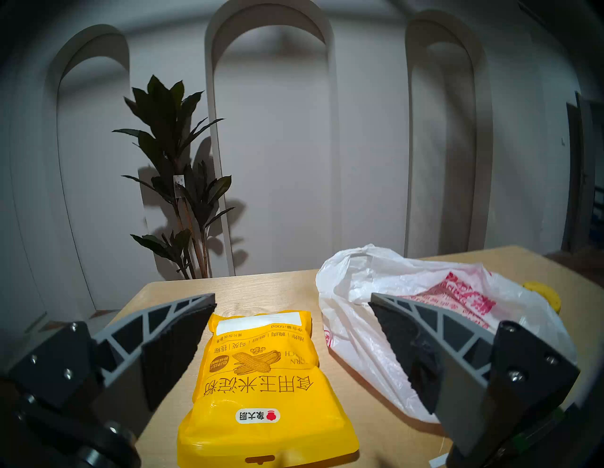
Q: Can you tell how far the spot at 253,130 is from the camera? Use metres. Digits only.
A: 1.54
Q: Please tell me the depth of the spot at 362,215 as seen from the camera. Use metres. Digits only.
A: 1.59
Q: camera to the spot at 200,422 distance pls
Use metres. Digits only.
A: 0.21
Q: Please tell me the depth of the spot at 403,26 as seen from the camera. Use metres. Digits only.
A: 1.29
Q: the spot at 80,232 further than 0.6 meters from cam
Yes or no?
A: yes
Q: Is the spot at 128,121 nearer than 0.6 meters to the camera or not? Yes or no?
A: no
